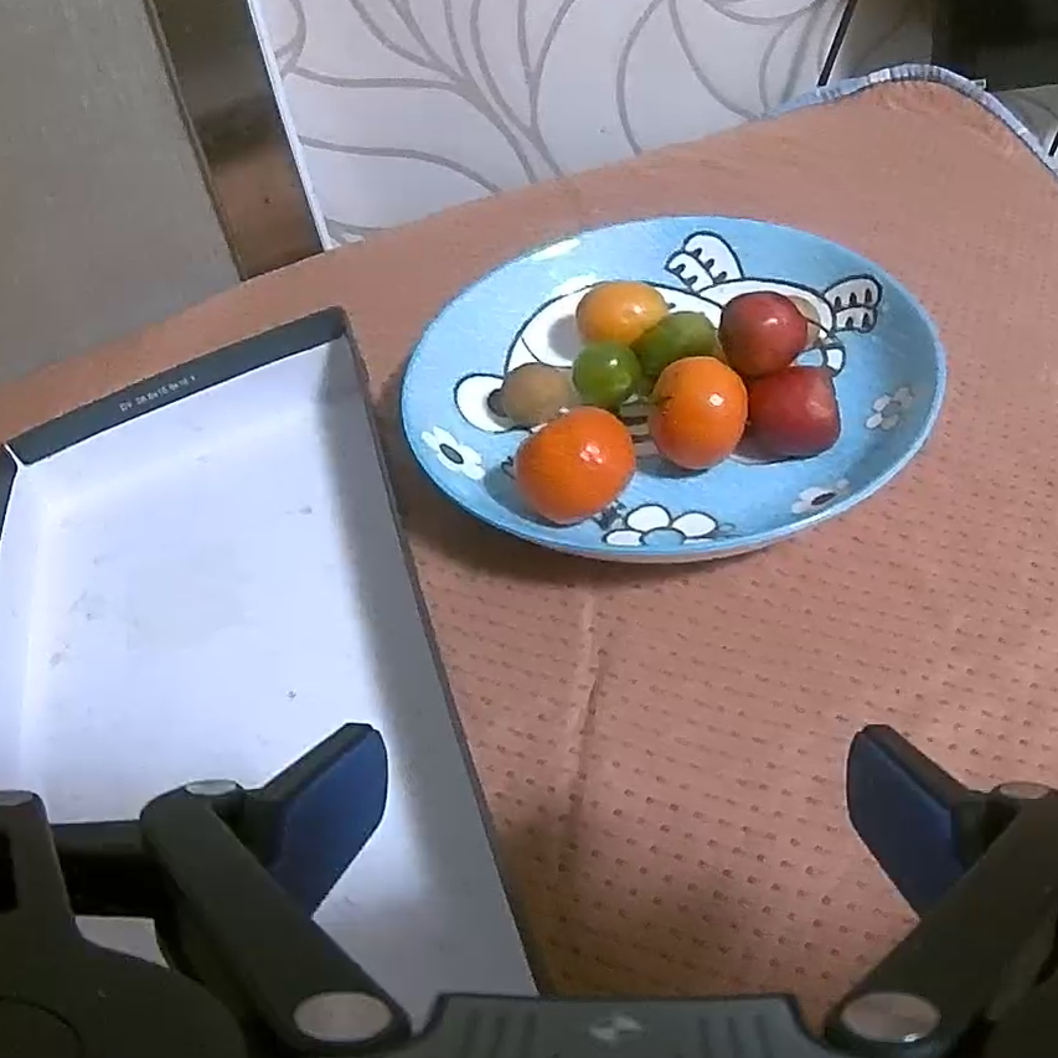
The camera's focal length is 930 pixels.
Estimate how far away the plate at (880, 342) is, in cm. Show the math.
Physical span ≈ 20.1 cm
Edge pixels: (402, 390), (943, 390)
Span in the image = 943 - 402 = 541 px
Depth = focal length · physical span / span in the image = 930 · 20.1 / 541 = 34.6 cm
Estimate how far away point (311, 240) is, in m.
0.544
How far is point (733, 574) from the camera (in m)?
0.309
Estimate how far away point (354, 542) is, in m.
0.335
